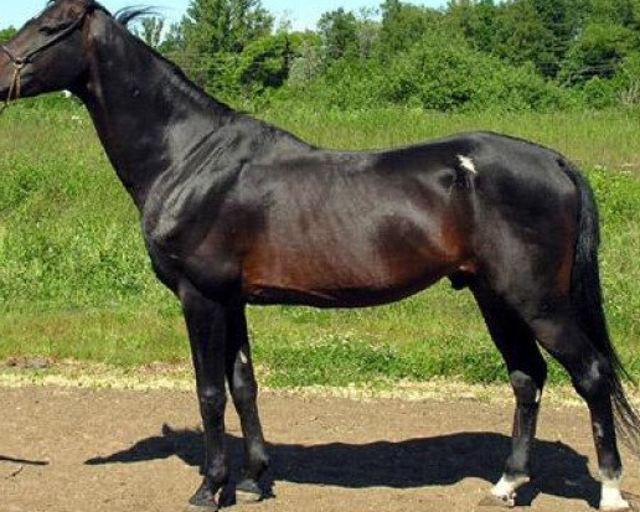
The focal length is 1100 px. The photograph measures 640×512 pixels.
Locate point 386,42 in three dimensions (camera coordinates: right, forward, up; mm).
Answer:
(3311, 55015, 10644)

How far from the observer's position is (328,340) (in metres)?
9.28

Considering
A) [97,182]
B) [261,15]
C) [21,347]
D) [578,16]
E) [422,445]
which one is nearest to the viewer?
[422,445]

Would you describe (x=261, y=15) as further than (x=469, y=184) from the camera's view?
Yes

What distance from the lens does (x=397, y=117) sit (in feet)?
64.6

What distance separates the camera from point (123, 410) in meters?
7.50

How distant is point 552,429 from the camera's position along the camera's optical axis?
7.26 metres

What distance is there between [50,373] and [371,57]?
40.8m

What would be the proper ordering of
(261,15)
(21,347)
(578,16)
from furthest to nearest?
(578,16) > (261,15) > (21,347)

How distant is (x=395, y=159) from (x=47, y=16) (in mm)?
1882

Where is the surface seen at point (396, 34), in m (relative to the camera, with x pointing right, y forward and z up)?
(3.89, 56.17, 11.31)

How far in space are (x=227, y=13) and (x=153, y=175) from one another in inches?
1852

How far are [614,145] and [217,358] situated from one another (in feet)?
45.9

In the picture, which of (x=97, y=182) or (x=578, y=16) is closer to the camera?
(x=97, y=182)

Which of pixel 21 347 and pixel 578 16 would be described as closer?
pixel 21 347

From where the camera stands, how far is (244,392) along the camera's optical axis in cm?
590

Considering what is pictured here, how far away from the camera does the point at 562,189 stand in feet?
17.7

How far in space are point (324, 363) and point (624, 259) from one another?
17.0 ft

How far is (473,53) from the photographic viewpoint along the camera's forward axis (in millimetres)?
25840

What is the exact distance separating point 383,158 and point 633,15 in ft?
186

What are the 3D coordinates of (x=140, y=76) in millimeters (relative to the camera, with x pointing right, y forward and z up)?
(-917, 5624, 920)

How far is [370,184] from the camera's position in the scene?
18.0 ft

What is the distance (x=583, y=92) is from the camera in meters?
31.9
